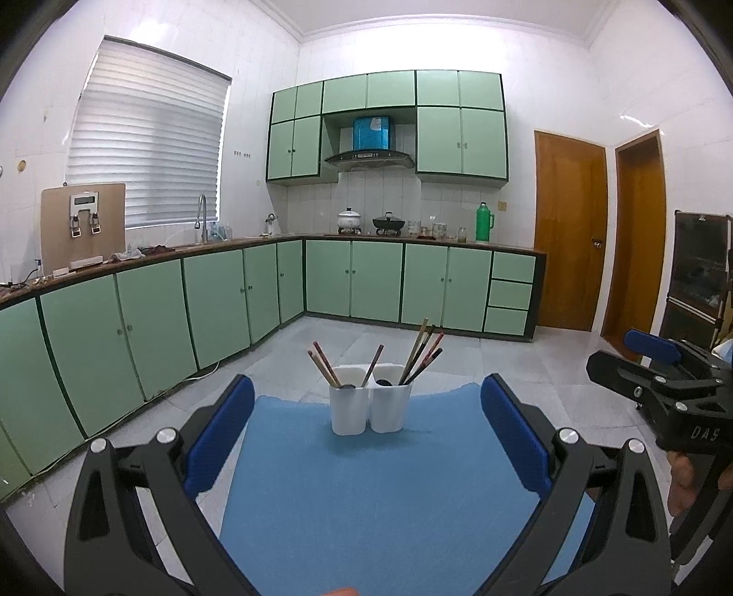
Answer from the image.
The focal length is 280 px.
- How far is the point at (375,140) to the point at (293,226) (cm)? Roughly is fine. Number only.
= 139
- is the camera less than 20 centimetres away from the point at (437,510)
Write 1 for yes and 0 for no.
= 0
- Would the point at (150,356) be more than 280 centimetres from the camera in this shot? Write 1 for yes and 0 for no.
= 0
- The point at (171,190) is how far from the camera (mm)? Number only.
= 1597
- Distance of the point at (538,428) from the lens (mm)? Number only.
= 75
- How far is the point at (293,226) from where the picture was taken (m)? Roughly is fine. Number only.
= 3.17
